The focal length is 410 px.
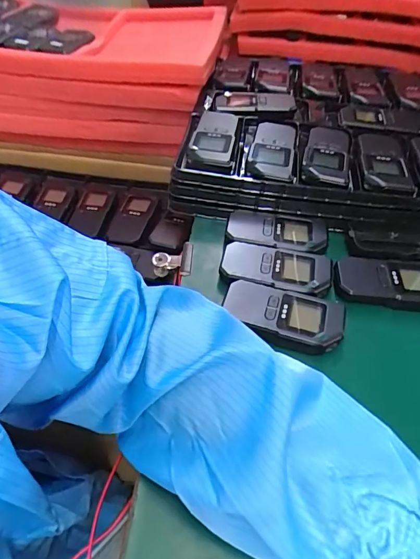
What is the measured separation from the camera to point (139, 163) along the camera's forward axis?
2.223 feet

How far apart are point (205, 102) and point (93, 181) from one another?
0.222 m

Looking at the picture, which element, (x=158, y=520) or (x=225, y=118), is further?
(x=225, y=118)

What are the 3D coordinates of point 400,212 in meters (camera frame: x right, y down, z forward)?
(0.220, -0.078, 0.474)

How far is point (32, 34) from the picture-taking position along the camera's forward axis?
2.225 ft

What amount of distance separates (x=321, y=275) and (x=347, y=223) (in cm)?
10.2

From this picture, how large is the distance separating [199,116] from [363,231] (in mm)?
279

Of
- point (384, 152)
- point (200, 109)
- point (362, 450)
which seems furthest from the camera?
point (200, 109)

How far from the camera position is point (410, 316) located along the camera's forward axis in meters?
0.421

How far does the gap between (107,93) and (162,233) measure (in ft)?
0.776

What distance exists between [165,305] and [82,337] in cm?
7.9

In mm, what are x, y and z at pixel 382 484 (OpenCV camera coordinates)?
(111, 132, 266)

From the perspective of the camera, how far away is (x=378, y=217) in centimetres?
48.0

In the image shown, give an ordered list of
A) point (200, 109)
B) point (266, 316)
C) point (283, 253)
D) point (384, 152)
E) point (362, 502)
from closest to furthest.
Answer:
point (362, 502), point (266, 316), point (283, 253), point (384, 152), point (200, 109)

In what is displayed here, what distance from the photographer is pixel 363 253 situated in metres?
0.451

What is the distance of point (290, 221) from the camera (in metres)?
0.491

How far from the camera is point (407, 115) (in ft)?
1.906

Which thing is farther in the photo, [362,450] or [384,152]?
[384,152]

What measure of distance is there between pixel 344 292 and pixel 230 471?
227 millimetres

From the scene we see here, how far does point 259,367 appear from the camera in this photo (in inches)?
11.52

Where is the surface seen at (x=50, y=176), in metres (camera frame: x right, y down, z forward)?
(-0.260, -0.169, 0.671)

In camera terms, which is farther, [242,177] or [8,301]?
[242,177]

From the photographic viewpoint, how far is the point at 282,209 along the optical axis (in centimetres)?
49.1
